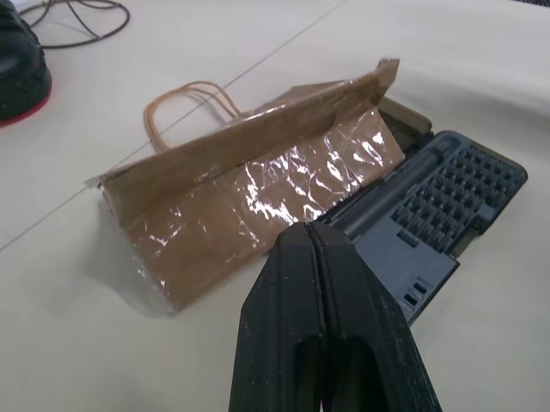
Prompt: Depth to the spot at pixel <445, 202>, please.
(1) 4.9 inches (2) 20.8 inches (3) 10.1 inches
Response: (3) 10.1 inches

Prompt: The spot at pixel <278, 68> is how far from the spot at pixel <500, 240>?
(1) 11.4 inches (2) 5.9 inches
Response: (1) 11.4 inches

Prompt: Please tell me the depth of the spot at pixel <278, 68> as seen from the camera.
(1) 7.9 inches (2) 15.7 inches
Response: (2) 15.7 inches

Prompt: Is the spot at pixel <333, 286> nearer the camera than the spot at pixel <500, 240> is?
(1) Yes (2) No
Response: (1) Yes

